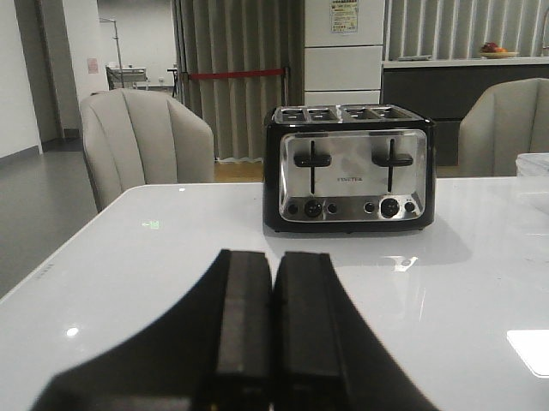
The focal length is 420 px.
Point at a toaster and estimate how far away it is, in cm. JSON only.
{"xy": [347, 169], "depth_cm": 62.3}
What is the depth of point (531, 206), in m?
0.76
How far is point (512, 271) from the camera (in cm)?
53.6
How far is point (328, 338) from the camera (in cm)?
8.0
